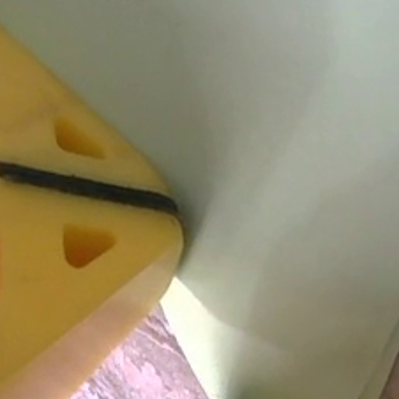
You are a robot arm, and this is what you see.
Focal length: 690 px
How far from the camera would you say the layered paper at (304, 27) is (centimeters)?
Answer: Depth: 6.0 cm.
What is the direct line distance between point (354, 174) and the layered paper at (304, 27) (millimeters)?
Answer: It comes to 14 mm.
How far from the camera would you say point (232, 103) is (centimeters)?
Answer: Its depth is about 6.9 cm.
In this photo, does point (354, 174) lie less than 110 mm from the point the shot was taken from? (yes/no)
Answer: yes
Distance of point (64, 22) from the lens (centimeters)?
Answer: About 7.9 cm.
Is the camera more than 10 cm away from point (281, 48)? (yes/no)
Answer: no
